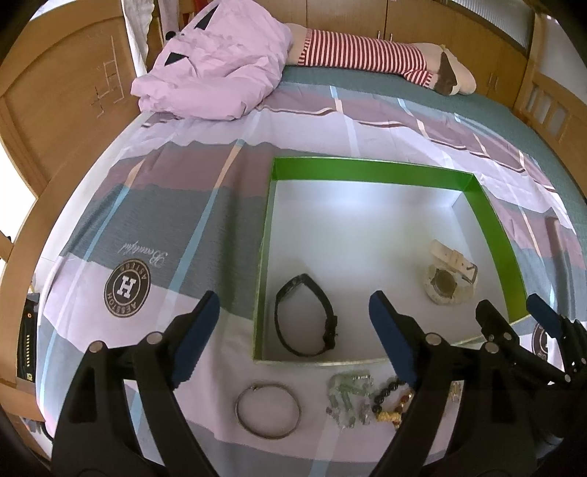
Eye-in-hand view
please estimate depth for point <316, 178>
A rough figure will do. Write numbers in words.
two hundred sixty-six millimetres
please estimate depth for point <110, 276>
A rough figure will do. Write numbers in words.
two hundred thirty-five millimetres
please estimate depth for point <405, 97>
A rough figure will do. Write numbers in words.
five hundred sixty-two millimetres
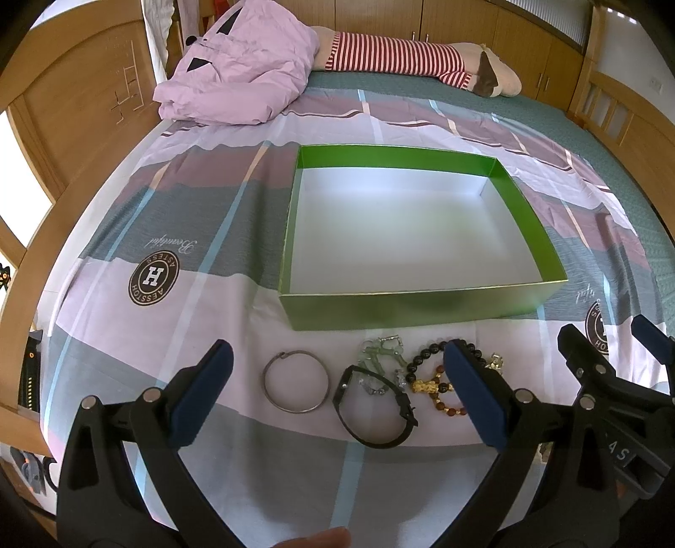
please estimate depth for point <370, 219>
A rough figure will do. Write numbers in words.
three hundred twenty-two millimetres
please estimate depth for point <395, 146>
A rough figure will do. Write numbers in words.
two hundred ninety-five millimetres
please estimate depth for point <403, 319>
A rough figure will do. Write numbers in words.
two hundred twenty-six millimetres
